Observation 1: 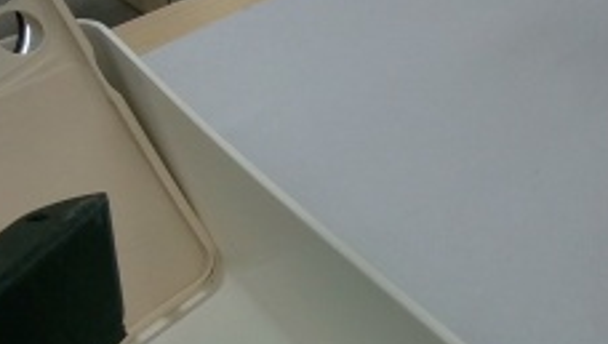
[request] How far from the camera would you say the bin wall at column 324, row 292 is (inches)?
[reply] 6.9 inches.
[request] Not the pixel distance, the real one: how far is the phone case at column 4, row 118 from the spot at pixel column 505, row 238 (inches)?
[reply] 8.6 inches.
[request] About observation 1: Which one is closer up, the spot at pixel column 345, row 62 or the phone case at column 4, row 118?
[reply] The phone case at column 4, row 118.
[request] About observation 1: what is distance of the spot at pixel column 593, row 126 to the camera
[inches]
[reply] 12.6 inches.
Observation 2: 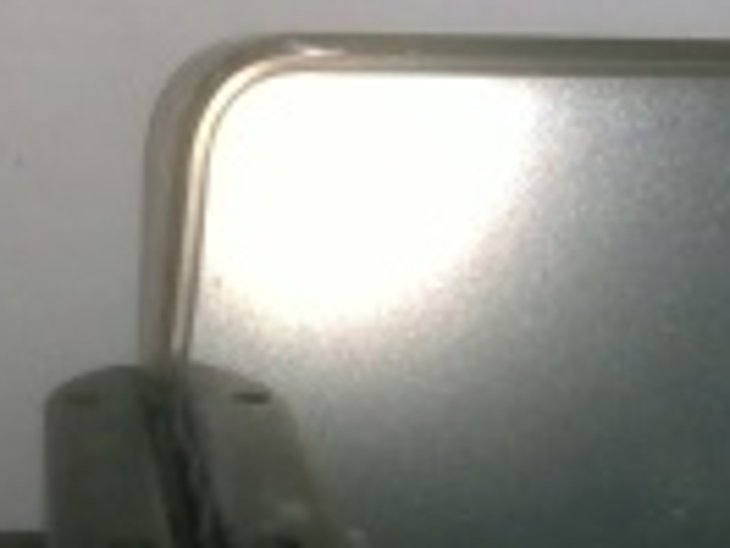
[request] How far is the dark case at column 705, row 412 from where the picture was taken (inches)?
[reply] 5.5 inches.
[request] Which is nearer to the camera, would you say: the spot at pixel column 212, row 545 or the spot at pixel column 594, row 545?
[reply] The spot at pixel column 212, row 545.
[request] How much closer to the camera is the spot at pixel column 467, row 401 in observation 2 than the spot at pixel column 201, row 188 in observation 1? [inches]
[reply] 4.1 inches.
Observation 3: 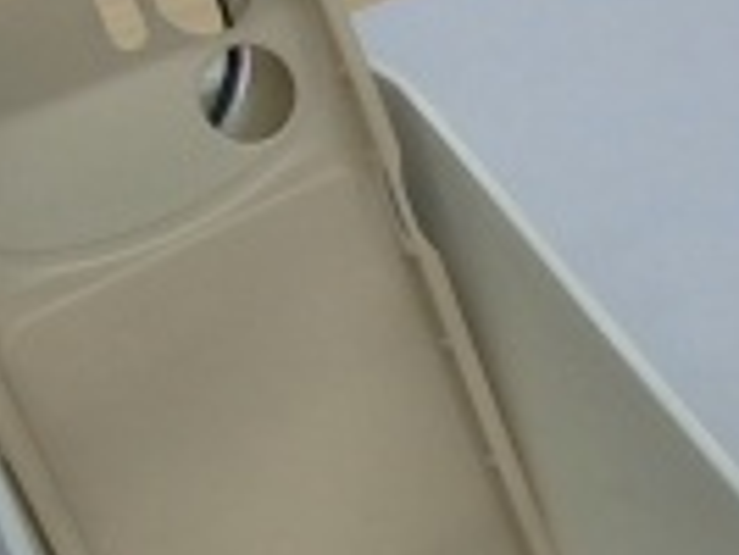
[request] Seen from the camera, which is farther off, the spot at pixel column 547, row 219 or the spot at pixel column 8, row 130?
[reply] The spot at pixel column 547, row 219.
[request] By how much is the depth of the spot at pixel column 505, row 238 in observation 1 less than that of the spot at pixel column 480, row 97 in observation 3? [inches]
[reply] 4.2 inches.
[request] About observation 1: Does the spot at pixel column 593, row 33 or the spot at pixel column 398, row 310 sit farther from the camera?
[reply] The spot at pixel column 593, row 33.
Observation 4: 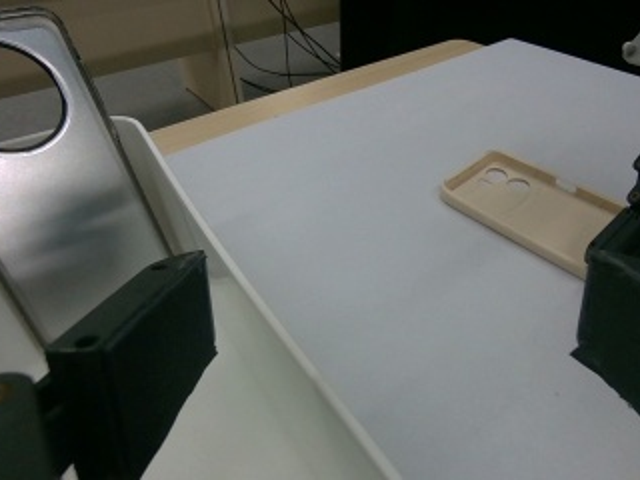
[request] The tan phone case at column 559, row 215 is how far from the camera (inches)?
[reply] 12.3 inches.
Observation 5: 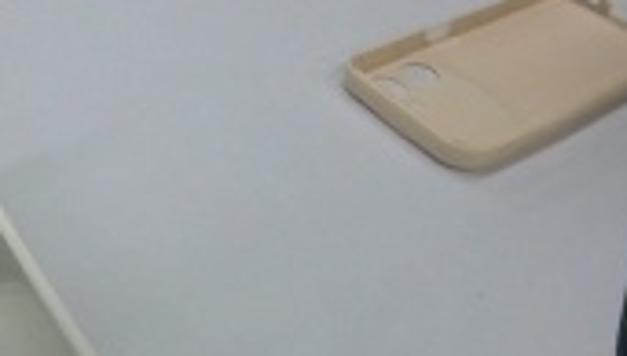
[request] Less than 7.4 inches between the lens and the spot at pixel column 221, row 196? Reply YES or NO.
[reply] NO.
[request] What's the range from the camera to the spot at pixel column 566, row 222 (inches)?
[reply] 12.8 inches.
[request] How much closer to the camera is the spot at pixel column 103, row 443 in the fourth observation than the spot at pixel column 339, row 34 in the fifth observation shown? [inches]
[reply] 13.5 inches.
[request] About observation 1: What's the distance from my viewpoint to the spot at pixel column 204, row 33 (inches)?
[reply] 17.5 inches.
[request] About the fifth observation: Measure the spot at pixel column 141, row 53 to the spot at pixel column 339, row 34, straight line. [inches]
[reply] 4.0 inches.
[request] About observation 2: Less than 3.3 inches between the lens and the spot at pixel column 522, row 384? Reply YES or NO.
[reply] NO.
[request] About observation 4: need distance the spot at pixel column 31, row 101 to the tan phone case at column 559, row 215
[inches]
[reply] 98.9 inches.
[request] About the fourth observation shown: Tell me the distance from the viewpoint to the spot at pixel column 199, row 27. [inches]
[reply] 62.3 inches.
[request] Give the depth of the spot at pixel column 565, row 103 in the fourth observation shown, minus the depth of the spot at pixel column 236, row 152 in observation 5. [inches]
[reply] 4.7 inches.
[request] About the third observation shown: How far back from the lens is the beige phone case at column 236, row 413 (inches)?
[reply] 8.7 inches.
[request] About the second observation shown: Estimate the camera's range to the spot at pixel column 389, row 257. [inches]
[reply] 4.8 inches.
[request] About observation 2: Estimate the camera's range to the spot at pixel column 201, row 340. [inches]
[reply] 4.6 inches.
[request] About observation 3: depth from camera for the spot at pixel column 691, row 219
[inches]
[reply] 13.3 inches.
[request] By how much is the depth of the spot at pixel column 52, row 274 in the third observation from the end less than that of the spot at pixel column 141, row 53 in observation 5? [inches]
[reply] 6.4 inches.
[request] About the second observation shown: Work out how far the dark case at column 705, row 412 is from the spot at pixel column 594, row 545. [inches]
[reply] 0.7 inches.
